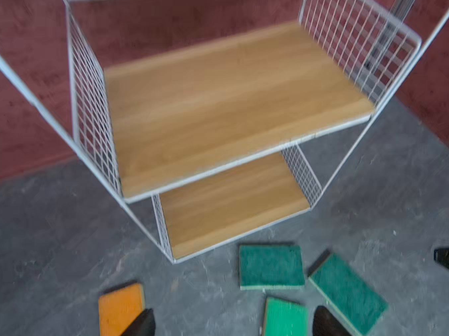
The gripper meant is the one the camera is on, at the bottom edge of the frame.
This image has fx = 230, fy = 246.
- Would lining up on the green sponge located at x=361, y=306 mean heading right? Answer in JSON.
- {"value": true}
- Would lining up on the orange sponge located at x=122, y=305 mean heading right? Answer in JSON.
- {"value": false}
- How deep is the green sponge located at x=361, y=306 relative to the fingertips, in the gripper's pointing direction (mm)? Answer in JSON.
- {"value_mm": 194}
